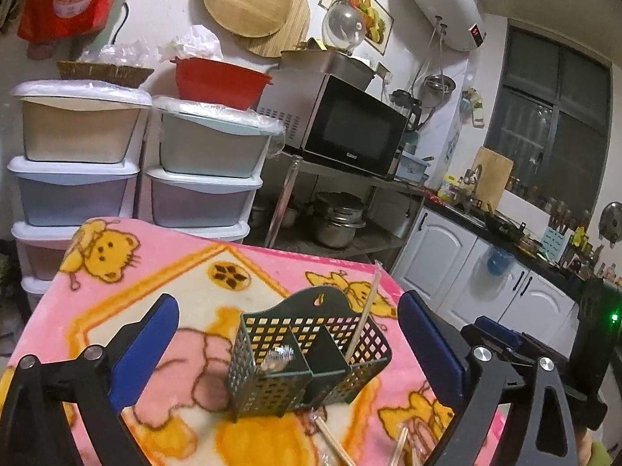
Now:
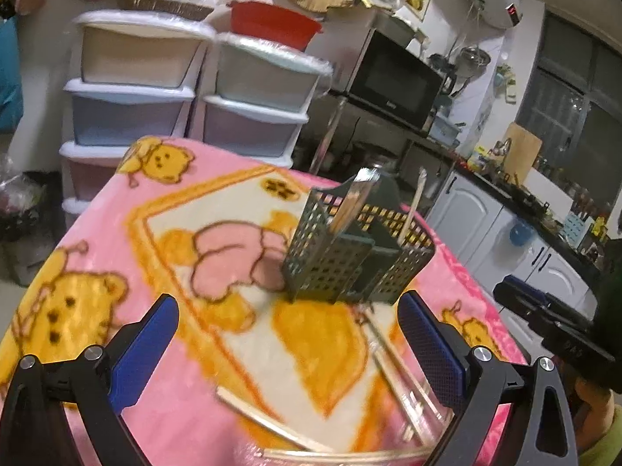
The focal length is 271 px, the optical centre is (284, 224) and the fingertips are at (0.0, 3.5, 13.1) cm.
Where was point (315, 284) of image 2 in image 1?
[258, 404]
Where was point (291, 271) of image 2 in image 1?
[232, 391]
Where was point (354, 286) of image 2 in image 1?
[302, 400]
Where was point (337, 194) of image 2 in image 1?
[272, 317]
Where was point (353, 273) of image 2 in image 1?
[298, 394]
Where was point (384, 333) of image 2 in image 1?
[337, 440]
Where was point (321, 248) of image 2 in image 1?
[253, 386]
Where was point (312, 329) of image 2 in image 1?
[257, 449]
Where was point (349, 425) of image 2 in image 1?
out of view
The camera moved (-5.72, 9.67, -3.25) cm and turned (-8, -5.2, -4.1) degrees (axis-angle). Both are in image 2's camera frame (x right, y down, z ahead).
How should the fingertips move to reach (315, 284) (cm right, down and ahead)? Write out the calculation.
Match in image 1: (258, 404)
Lens distortion: too large to triangulate
Depth ≈ 31.6 cm
Right of the camera ≈ 3.7 cm
Down from the camera ≈ 7.2 cm
From the fingertips = (right, down, depth) − fingertips = (3.7, 7.2, 31.6) − (0.0, 3.5, 13.1) = (3.7, 3.7, 18.5) cm
Between the fingers? no
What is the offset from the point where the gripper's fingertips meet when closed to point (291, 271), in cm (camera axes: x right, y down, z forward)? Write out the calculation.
Match in image 1: (232, 391)
Lens distortion: too large to triangulate
Depth ≈ 33.8 cm
Right of the camera = (x − centre x) × depth / focal length = (291 − 284) × 33.8 / 271 = 0.9 cm
Down from the camera = (y − centre y) × depth / focal length = (271 − 224) × 33.8 / 271 = 5.9 cm
From the fingertips = (right, down, depth) − fingertips = (0.9, 5.9, 33.8) − (0.0, 3.5, 13.1) = (0.9, 2.4, 20.7) cm
Between the fingers? no
